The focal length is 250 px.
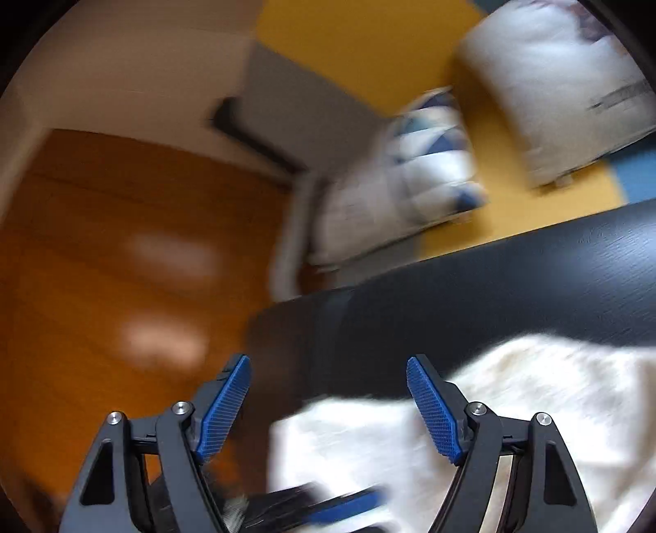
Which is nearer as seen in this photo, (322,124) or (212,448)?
(212,448)

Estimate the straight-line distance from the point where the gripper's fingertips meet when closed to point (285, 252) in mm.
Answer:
683

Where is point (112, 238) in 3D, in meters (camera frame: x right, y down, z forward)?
(-1.057, -0.235, 0.889)

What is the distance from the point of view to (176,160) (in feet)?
3.525

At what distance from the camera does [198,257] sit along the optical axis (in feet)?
3.629

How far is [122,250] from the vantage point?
91.2 centimetres

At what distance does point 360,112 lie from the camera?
54.2 centimetres

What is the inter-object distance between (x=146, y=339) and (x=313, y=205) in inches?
37.55

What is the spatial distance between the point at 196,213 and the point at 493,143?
1.256 meters

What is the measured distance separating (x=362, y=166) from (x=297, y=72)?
0.349 meters

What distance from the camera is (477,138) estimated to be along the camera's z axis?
325mm

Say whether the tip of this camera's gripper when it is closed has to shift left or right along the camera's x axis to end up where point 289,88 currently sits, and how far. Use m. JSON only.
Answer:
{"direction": "left", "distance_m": 0.107}

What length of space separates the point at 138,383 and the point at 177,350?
27.8cm

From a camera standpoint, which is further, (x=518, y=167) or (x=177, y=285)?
(x=177, y=285)

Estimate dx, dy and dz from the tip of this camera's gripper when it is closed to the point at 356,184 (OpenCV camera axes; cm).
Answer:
(5.8, -24.5, 35.6)

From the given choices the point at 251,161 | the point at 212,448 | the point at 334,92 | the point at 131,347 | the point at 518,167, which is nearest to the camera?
the point at 212,448

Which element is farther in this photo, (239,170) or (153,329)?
(239,170)

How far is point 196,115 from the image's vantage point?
2.889ft

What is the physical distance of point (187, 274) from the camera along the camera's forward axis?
1.069 meters

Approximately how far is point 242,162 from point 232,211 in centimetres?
29.9

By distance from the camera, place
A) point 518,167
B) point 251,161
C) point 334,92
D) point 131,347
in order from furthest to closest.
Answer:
1. point 251,161
2. point 131,347
3. point 334,92
4. point 518,167

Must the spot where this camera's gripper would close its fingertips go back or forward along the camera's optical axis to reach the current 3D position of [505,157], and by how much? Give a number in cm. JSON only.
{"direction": "forward", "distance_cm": 14.4}

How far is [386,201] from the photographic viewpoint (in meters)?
0.424

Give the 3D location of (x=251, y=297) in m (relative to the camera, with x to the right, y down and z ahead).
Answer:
(-0.376, 0.056, 1.215)

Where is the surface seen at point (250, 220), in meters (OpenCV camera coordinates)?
(-0.408, -0.348, 1.259)

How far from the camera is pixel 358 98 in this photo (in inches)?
19.81

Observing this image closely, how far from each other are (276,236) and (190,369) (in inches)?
32.01
